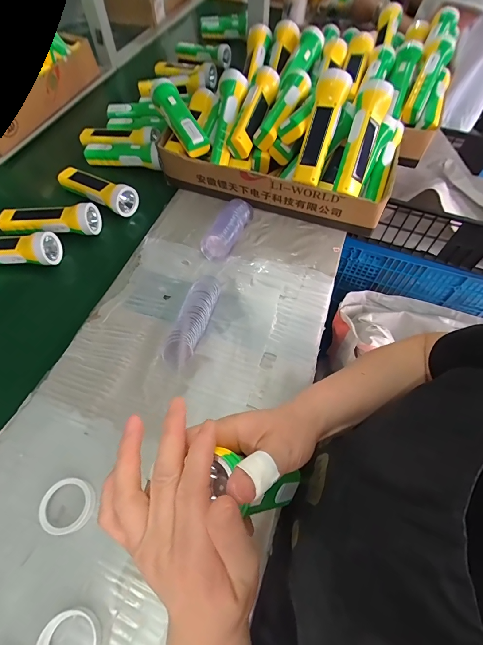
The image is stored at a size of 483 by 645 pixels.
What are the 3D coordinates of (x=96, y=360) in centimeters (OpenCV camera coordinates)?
(-20.0, 5.2, 43.2)

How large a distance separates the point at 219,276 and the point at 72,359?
24.7 cm

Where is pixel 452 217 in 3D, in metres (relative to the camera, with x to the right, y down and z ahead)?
(0.457, -0.228, 0.678)

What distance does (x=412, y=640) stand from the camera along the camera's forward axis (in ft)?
0.540

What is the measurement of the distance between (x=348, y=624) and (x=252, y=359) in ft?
0.932

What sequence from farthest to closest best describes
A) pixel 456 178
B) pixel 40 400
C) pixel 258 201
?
pixel 456 178 > pixel 258 201 > pixel 40 400

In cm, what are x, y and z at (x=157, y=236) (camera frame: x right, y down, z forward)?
(-15.0, -15.3, 55.6)

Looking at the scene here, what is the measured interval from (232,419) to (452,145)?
104.9 cm

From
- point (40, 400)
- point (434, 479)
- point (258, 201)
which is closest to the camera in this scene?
point (434, 479)

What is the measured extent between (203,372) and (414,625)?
1.023 ft

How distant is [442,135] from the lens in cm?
86.1

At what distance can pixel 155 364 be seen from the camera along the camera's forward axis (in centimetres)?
43.0

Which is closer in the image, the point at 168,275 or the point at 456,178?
the point at 168,275

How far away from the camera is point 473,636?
0.146 m

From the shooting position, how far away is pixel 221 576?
184mm

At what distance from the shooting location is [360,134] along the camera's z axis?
1.580ft

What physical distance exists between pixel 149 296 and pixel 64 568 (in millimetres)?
341

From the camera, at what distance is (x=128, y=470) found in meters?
0.203

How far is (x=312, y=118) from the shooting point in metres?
0.487

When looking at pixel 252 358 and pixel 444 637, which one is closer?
pixel 444 637

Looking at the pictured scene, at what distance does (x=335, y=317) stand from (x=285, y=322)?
372 mm

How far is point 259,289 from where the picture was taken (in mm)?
502

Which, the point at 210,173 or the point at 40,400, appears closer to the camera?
the point at 40,400
